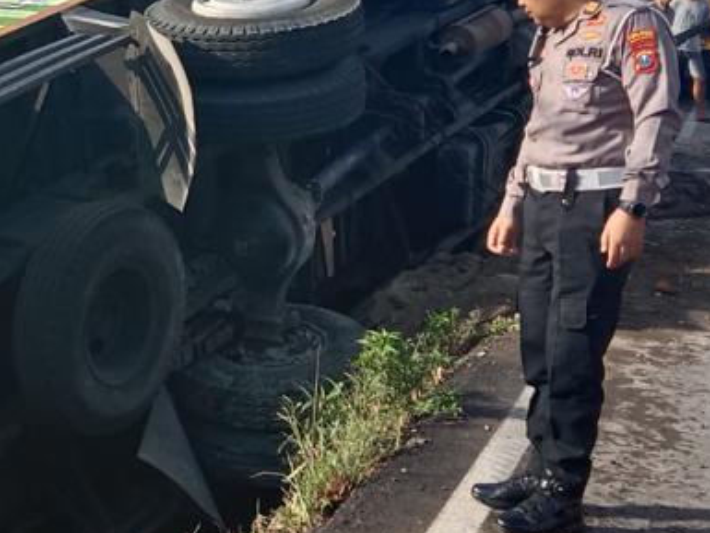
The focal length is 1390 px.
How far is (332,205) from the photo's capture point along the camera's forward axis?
733 cm

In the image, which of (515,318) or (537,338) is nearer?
(537,338)

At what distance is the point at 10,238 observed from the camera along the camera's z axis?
502cm

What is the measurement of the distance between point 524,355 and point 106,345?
1.62m

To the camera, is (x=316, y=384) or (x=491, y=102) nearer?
(x=316, y=384)

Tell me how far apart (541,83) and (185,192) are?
62.2 inches

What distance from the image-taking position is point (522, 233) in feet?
15.5

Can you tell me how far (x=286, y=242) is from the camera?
21.2 feet

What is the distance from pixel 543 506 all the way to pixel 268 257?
7.60 ft

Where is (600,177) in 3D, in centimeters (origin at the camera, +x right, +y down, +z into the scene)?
(73, -26, 448)

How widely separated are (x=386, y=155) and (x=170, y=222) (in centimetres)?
224

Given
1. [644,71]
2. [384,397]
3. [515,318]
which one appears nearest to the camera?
[644,71]

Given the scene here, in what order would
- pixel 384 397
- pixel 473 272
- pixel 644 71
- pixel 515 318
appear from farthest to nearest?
pixel 473 272 > pixel 515 318 > pixel 384 397 > pixel 644 71

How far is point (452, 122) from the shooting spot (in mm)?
8972

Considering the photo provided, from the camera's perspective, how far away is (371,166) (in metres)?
7.91

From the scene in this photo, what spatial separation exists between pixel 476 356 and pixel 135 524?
5.82 feet

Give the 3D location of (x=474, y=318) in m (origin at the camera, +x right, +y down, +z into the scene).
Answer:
(0.57, 0.26, 7.10)

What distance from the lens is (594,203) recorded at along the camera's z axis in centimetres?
448

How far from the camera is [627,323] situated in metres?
7.25

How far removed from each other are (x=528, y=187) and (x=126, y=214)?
5.02ft

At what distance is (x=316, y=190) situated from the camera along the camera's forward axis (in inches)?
279

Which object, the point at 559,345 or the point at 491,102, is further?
the point at 491,102

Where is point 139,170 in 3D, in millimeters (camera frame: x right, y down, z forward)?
(-884, -399, 5725)
